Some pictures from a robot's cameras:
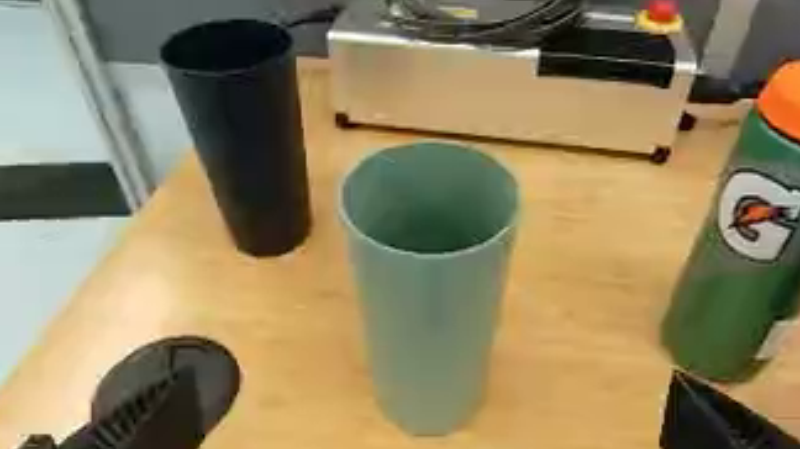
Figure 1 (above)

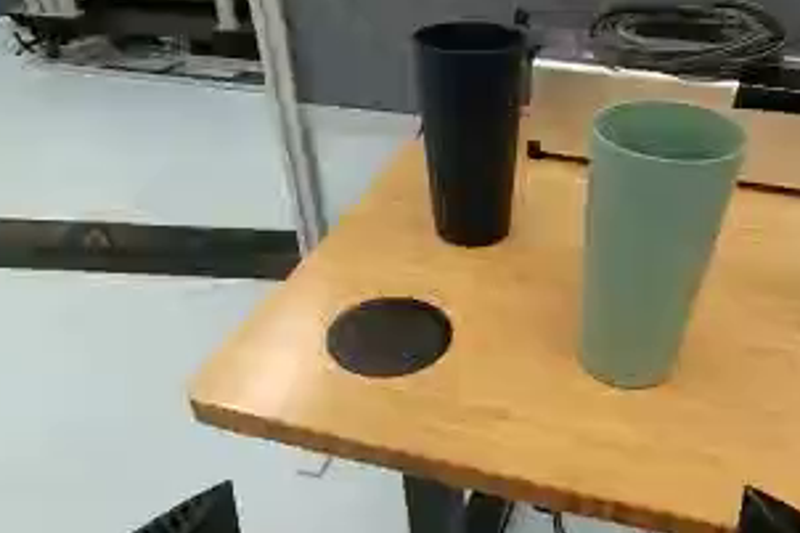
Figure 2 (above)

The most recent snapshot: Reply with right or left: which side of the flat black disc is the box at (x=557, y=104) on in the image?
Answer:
right
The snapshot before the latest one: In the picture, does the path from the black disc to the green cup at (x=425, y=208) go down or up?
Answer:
up
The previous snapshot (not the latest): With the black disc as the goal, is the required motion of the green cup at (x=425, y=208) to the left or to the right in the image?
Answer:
left
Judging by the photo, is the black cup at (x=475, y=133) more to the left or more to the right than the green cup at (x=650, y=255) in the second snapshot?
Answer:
left
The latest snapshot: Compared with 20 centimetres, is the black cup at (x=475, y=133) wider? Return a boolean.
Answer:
false
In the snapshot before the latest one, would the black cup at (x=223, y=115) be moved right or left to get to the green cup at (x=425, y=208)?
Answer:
right
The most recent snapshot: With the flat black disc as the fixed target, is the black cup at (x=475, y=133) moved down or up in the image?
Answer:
down
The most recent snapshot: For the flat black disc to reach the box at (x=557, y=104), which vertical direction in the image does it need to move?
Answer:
up
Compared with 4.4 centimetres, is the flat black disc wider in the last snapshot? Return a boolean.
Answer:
true
